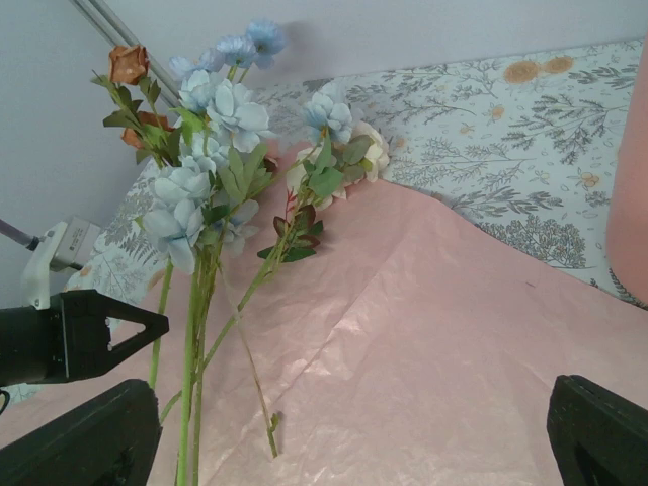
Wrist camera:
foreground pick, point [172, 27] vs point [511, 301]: point [511, 301]
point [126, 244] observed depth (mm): 676
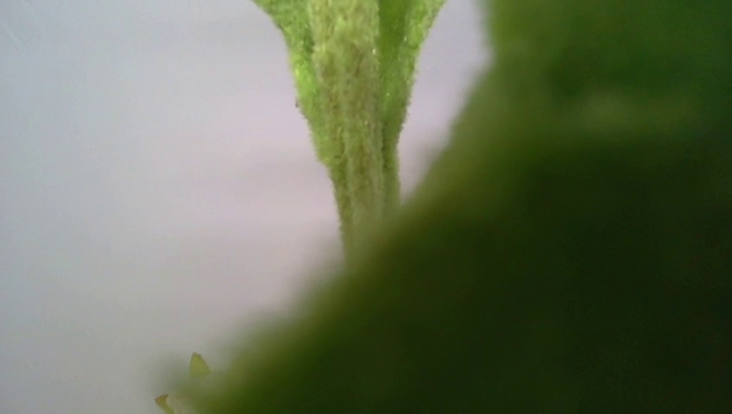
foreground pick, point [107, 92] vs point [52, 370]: point [107, 92]
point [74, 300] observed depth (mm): 429
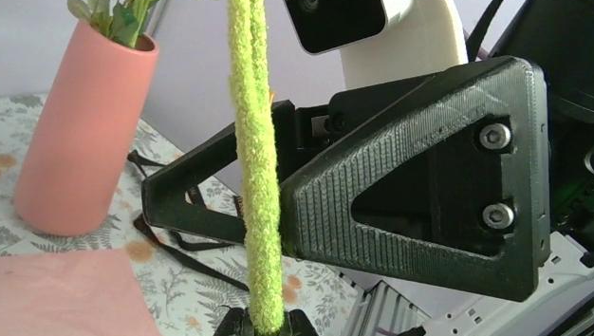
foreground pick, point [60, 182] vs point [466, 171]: point [466, 171]
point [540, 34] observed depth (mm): 184
